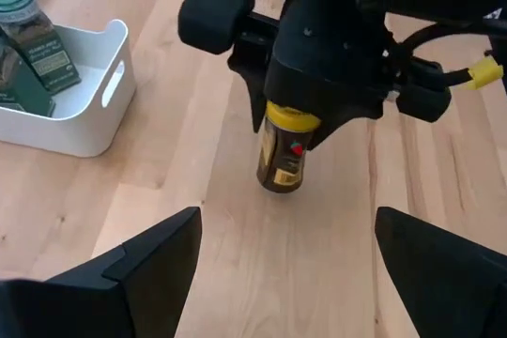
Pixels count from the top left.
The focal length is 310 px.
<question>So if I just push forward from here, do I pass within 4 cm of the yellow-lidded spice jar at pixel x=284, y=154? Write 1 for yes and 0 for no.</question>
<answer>1</answer>
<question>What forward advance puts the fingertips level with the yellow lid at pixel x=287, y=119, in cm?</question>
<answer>13.6</answer>
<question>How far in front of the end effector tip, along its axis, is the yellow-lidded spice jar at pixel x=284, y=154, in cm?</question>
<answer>15.7</answer>
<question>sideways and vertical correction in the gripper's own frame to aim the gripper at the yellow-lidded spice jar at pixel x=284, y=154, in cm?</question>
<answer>right by 1.0, down by 2.0</answer>
